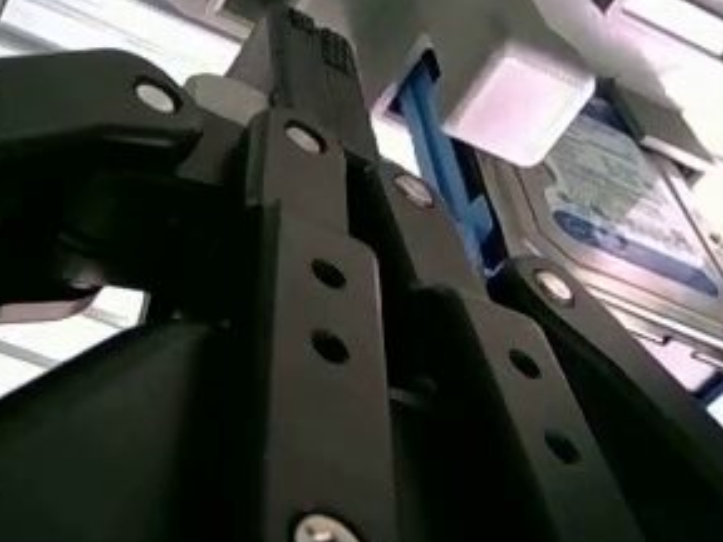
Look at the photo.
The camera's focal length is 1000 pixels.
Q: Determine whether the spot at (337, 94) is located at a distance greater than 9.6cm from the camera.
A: yes
